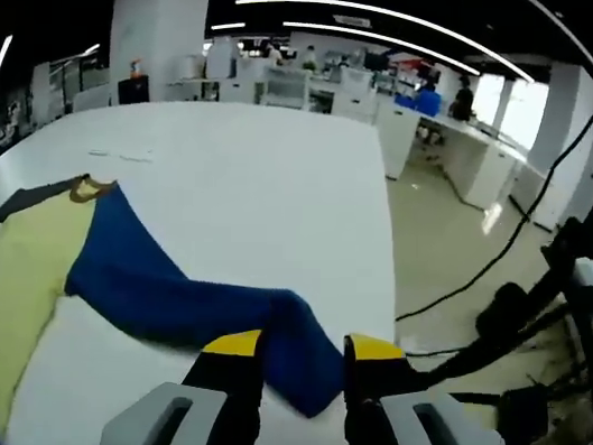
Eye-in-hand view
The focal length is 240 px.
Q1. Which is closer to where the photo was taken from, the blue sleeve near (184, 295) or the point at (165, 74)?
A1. The blue sleeve near (184, 295)

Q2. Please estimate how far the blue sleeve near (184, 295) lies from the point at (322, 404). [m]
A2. 0.131 m

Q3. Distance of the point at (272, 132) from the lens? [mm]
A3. 509 mm

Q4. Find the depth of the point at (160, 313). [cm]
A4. 15.7 cm

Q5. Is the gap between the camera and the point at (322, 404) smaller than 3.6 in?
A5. No

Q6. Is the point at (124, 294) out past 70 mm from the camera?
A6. Yes

